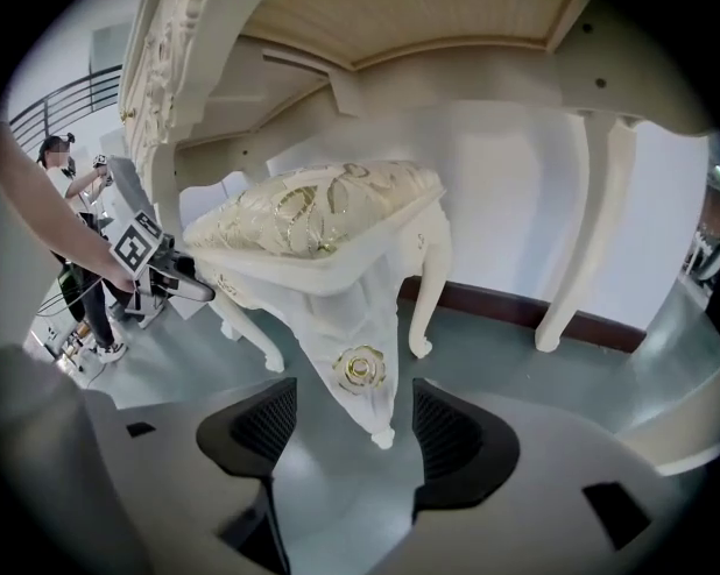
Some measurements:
**Is point (241,362) farther from the camera than point (444,171), or is it the other way around? Answer in a sentence.**
Of point (241,362) and point (444,171), the one with the larger depth is point (241,362).

**Is point (305,364) farther from the camera than point (408,433), or is it the other way around? Answer in a sentence.**
Of point (305,364) and point (408,433), the one with the larger depth is point (305,364).

**Is point (480,191) farther from the camera than point (316,144), or is it the other way around? Answer in a sentence.**
Of point (480,191) and point (316,144), the one with the larger depth is point (316,144).

**Depth to point (281,332), please. Answer in a sentence.**
Seen from the camera, point (281,332) lies at a depth of 585 mm.

